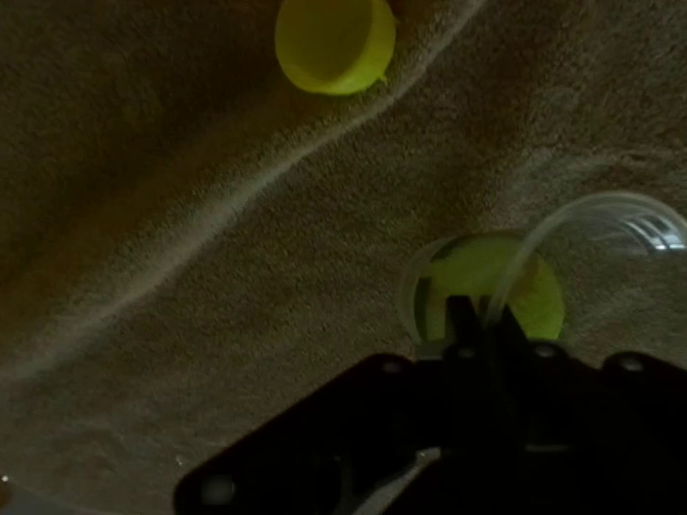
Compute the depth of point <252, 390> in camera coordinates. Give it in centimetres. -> 45.2 cm
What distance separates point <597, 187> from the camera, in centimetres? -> 30.7 cm
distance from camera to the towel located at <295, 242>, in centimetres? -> 36.3 cm
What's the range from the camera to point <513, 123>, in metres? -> 0.292 m
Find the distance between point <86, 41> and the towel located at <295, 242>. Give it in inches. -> 6.7 in
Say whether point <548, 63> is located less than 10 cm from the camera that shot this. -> No
